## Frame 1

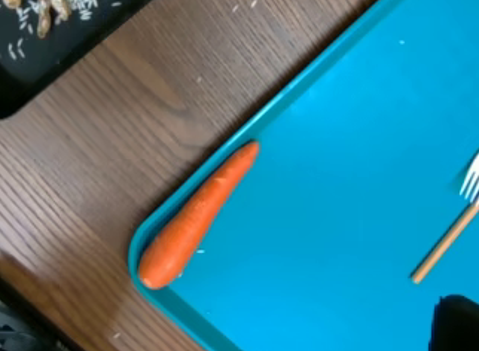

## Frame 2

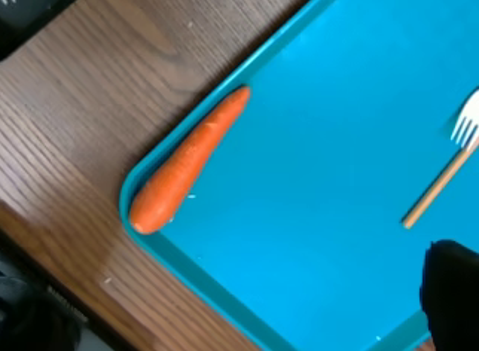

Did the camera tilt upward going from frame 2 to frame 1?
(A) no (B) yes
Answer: (B) yes
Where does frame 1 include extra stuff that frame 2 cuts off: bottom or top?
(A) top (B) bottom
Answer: (A) top
